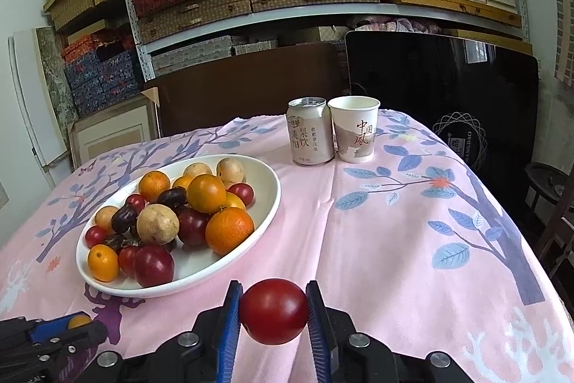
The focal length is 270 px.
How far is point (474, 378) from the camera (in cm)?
12.0
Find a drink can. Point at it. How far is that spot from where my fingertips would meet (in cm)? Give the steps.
Where the fingertips would meet: at (276, 295), depth ≈ 12.9 cm
Drink can: at (308, 115), depth ≈ 34.6 cm
Forward = object depth − fingertip depth = 34.6 − 12.9 = 21.7 cm
Right of the fingertips ≈ 4.4 cm
Down from the fingertips ≈ -17.8 cm
Total distance = √(forward² + right² + down²) = √(21.7² + 4.4² + (-17.8)²) = 28.4 cm
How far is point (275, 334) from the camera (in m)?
0.104
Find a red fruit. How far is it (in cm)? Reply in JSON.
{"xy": [273, 306], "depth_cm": 10.5}
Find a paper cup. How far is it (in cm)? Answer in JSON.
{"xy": [355, 115], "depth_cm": 32.1}
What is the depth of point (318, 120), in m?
0.349
